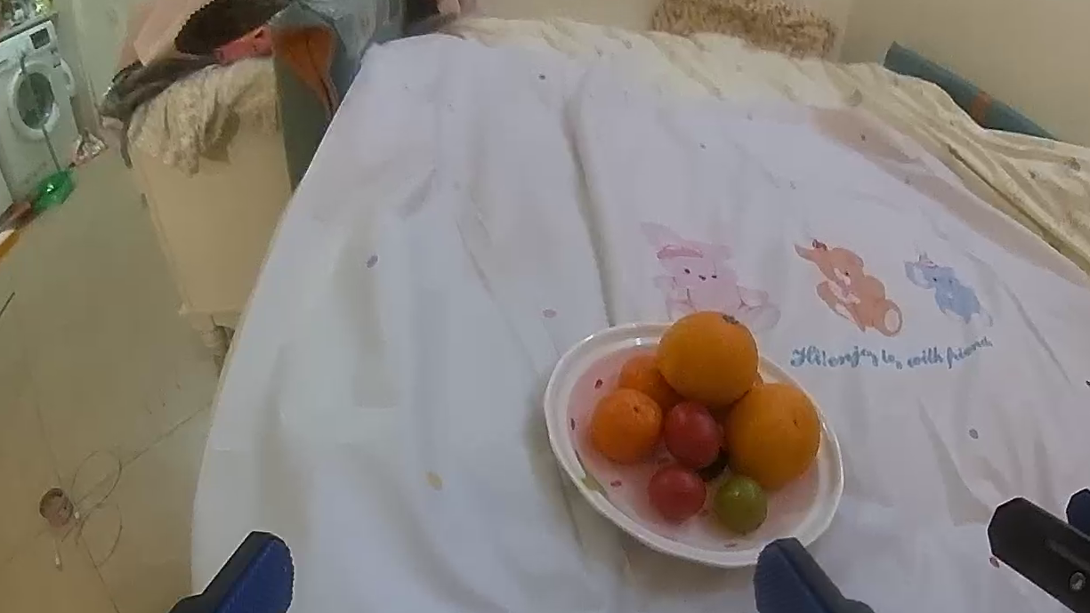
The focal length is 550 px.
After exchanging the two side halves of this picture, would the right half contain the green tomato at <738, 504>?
no
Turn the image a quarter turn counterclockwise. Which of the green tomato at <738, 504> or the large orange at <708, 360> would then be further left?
the large orange
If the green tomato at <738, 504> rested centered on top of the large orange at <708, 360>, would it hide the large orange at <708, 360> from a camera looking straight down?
no
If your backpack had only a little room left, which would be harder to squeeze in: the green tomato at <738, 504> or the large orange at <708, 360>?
the large orange
